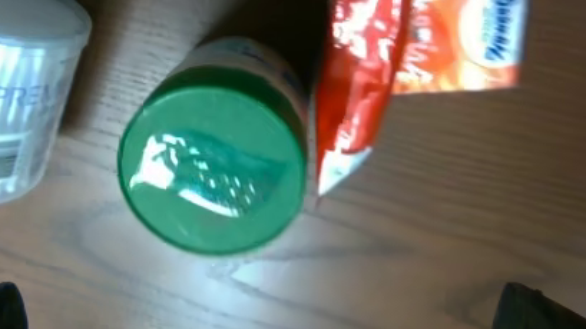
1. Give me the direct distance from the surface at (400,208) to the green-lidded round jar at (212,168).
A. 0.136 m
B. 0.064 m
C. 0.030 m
A
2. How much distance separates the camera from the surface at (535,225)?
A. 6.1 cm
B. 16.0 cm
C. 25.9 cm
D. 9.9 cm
C
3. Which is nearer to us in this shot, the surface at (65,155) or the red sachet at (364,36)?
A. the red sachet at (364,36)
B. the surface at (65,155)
A
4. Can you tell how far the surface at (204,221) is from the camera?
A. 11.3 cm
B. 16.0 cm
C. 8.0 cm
B
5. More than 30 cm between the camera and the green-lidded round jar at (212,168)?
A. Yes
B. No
B
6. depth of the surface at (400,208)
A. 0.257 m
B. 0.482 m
A
